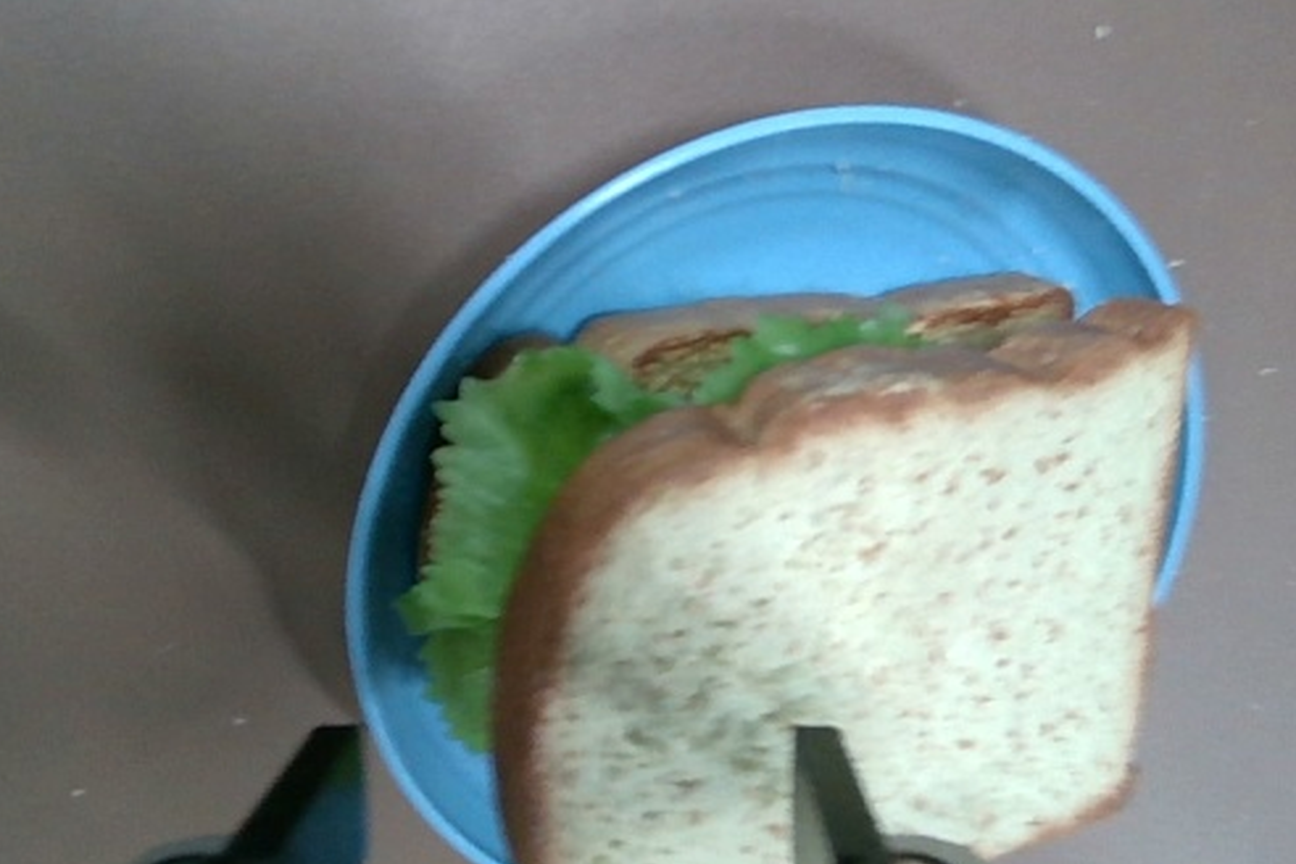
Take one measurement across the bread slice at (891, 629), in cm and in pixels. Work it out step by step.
Real size ≈ 12.5 cm
Edges: (495, 741), (1159, 554)
Apparent size = √((1159 − 495)² + (741 − 554)²) = 690 px
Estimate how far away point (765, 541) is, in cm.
15.7
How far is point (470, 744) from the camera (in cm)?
21.4
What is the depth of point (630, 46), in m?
0.198
